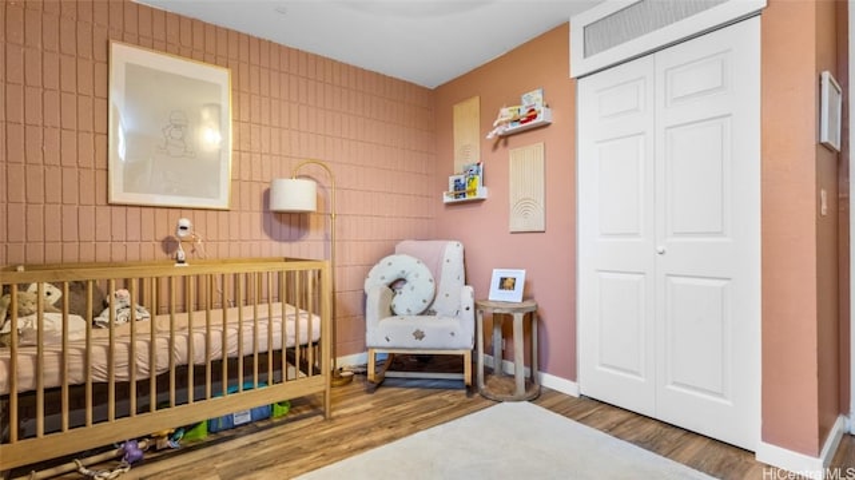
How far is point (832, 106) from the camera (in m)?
1.731
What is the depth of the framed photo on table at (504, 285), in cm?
277.9
